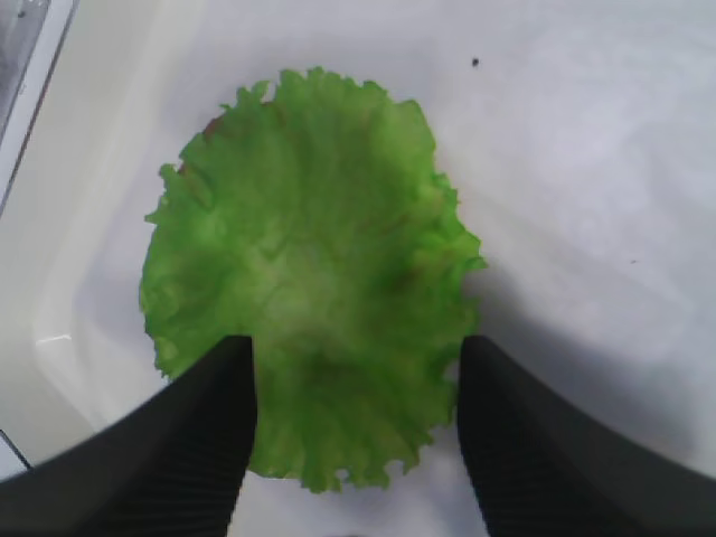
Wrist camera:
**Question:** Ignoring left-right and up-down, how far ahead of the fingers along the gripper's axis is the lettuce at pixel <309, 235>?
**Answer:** 4.3 centimeters or so.

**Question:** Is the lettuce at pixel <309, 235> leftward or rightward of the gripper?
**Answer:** Left.

